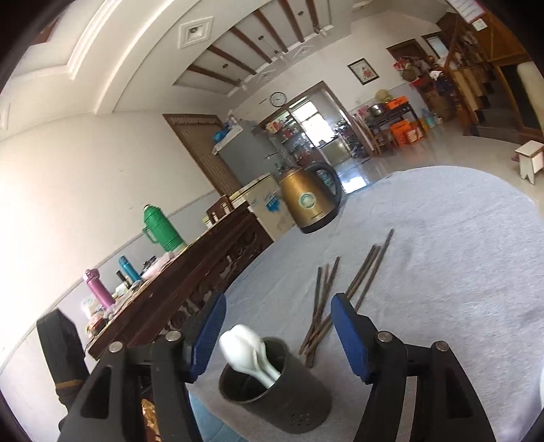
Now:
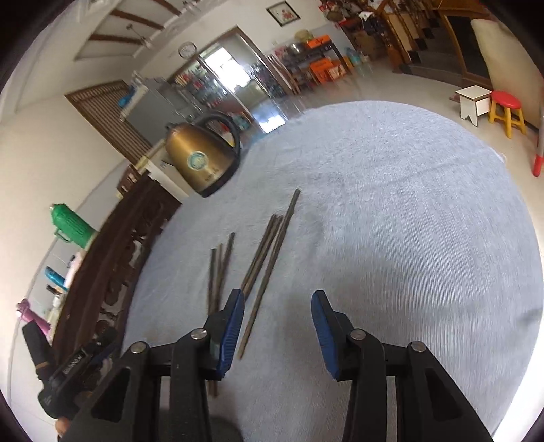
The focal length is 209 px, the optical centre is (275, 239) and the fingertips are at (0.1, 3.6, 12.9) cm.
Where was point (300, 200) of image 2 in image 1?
[394, 236]
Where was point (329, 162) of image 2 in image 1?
[415, 212]
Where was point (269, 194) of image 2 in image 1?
[369, 232]
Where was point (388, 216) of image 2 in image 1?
[454, 244]
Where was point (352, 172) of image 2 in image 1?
[431, 218]
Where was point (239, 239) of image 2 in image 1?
[345, 261]
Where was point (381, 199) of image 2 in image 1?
[449, 234]
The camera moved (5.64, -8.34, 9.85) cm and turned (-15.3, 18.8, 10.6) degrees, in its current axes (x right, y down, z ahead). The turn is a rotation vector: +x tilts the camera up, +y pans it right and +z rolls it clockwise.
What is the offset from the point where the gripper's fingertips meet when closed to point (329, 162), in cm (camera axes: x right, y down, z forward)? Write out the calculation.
Match in image 1: (415, 212)
Lens distortion: too large to triangulate
Depth ~ 31.2 cm
Right of the camera ~ 8.7 cm
Down from the camera ~ -12.4 cm
Offset = (right, down, depth) - fingertips = (8.7, -12.4, 31.2) - (0.1, 3.6, 12.9) = (8.6, -16.0, 18.3) cm
Is that point where the fingertips would close? no
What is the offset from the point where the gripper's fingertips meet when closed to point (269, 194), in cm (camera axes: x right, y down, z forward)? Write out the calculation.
Match in image 1: (369, 232)
Lens distortion: small
With the camera's turn undone = (369, 232) rotated by (15.3, -18.8, -10.6) degrees = (290, 166)
Parallax in y = 166 - 194 = -28 px
Pixels from centre = 166 - 239 = -73 px
Depth = (focal length * move down - pixels from centre * move ahead) / parallax = (209 * (-8.34) - (-73) * 9.85) / (-28) = (-1743.06 - (-719.05)) / (-28) = -1024.01 / (-28) = 36.6 cm
Right of the camera ~ -1.1 cm
Down from the camera ~ -8.0 cm
Offset = (right, down, depth) - fingertips = (-1.1, -8.0, 36.6) - (0.1, 3.6, 12.9) = (-1.2, -11.6, 23.7) cm
Is that point where the fingertips would close? no
